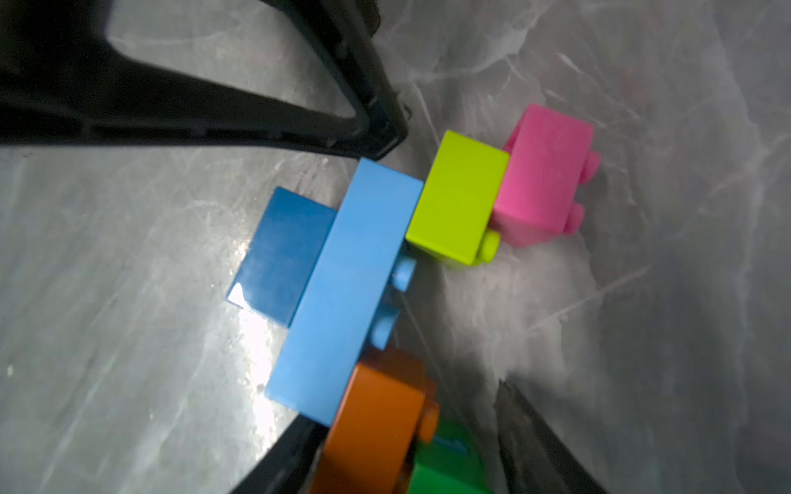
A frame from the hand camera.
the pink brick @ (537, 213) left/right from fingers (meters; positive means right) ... 0.031
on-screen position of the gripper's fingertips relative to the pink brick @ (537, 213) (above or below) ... below
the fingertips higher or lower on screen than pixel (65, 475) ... higher
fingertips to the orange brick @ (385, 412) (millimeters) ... 35
